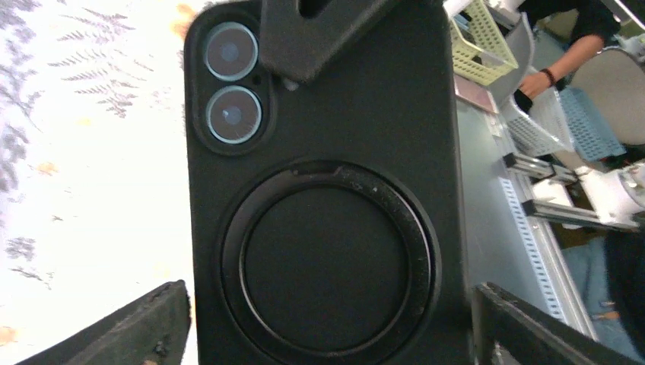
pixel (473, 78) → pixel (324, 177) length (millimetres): 837
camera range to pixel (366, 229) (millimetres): 85
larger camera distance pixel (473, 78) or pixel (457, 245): pixel (473, 78)
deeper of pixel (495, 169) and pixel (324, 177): pixel (495, 169)
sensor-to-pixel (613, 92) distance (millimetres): 1250
